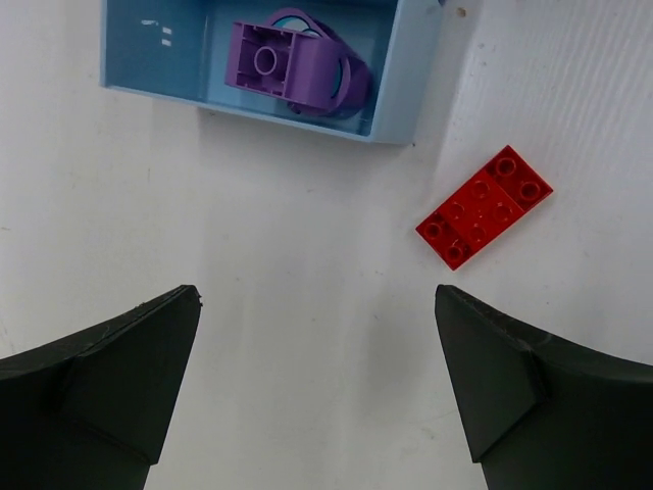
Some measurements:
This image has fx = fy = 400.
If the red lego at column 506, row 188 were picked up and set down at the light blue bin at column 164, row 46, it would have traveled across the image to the left.
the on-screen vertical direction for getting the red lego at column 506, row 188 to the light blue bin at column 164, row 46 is up
